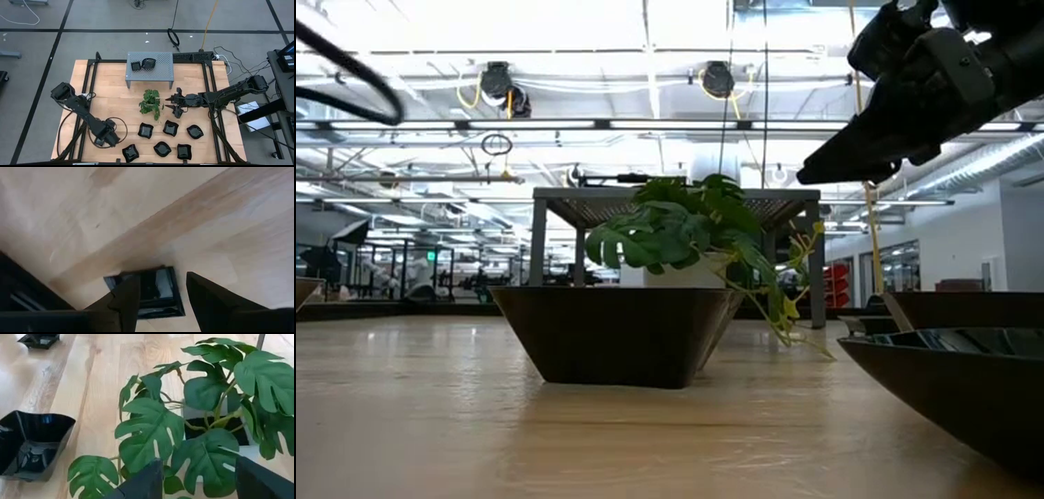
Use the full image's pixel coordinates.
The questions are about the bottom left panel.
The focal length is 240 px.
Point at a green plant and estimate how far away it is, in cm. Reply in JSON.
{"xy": [210, 432], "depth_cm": 18.9}
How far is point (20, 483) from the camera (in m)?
0.254
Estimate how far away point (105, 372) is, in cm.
39.8
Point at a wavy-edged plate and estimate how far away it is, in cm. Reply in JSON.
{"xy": [21, 446], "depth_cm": 28.5}
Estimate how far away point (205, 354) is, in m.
0.191
